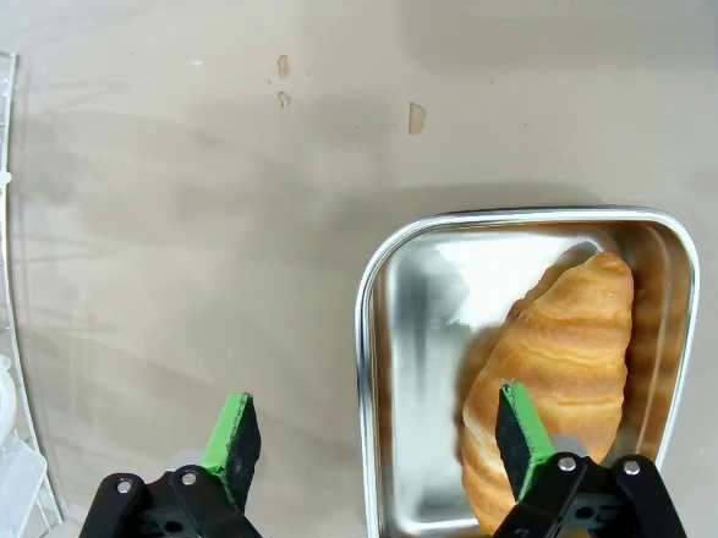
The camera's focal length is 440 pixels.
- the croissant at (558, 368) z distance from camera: 15.6 centimetres
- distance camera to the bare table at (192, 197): 18.0 centimetres
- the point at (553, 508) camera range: 7.6 centimetres
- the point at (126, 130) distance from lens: 17.4 centimetres
